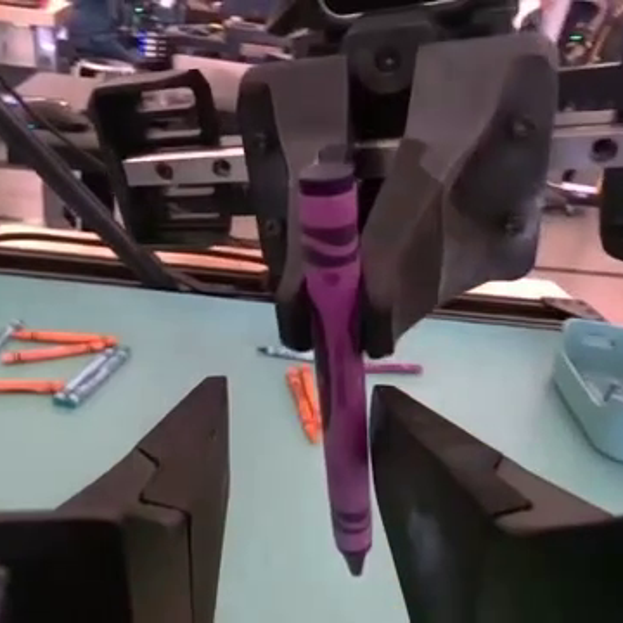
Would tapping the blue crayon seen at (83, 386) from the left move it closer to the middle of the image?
Yes.
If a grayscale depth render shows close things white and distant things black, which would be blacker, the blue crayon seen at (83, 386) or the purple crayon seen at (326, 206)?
The blue crayon.
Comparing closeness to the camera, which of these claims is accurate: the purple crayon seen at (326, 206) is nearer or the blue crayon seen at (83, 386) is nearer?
The purple crayon is nearer.
